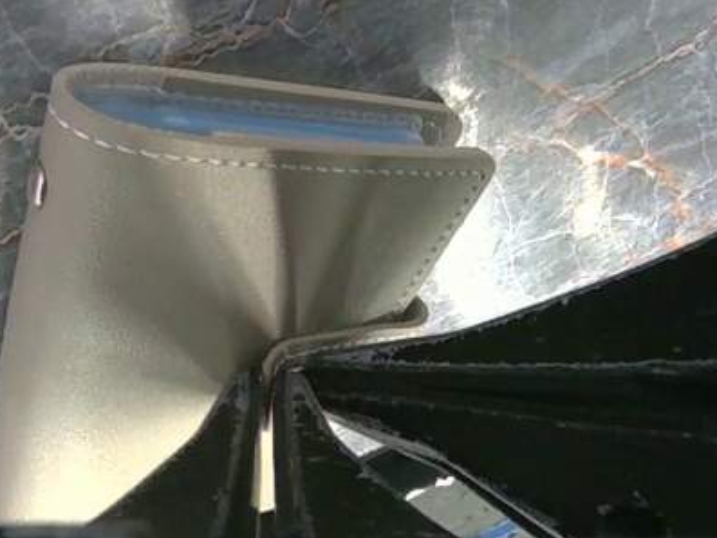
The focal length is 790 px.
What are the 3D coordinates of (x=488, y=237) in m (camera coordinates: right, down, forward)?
(0.028, -0.007, 0.179)

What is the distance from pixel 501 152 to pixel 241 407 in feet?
0.252

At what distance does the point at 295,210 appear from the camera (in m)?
0.121

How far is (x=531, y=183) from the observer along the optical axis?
17.2 cm

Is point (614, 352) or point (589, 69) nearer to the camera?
point (614, 352)

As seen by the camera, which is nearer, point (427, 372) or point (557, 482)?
point (557, 482)

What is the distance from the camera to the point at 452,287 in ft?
0.609

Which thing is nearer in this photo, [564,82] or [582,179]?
[564,82]

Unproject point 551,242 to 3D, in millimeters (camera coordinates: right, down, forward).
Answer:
(45, -6, 191)

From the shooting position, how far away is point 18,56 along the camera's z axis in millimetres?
102

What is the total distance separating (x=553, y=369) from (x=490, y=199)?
0.070 m

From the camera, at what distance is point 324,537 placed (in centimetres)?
7.3

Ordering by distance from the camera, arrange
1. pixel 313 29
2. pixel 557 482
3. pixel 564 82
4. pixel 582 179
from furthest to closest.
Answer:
pixel 582 179, pixel 564 82, pixel 313 29, pixel 557 482

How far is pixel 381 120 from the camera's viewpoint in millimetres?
135

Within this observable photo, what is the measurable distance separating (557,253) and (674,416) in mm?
108

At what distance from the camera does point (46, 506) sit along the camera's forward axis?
0.496 feet

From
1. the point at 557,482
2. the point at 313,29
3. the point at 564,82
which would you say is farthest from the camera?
the point at 564,82

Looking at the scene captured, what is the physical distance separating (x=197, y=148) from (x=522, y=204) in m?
0.091

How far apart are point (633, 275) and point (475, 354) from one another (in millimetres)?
26

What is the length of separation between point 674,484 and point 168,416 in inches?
3.59

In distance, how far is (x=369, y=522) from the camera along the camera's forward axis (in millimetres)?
78

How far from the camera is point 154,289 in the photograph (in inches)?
4.83

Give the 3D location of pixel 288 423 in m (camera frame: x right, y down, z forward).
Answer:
(-0.010, 0.022, 0.111)
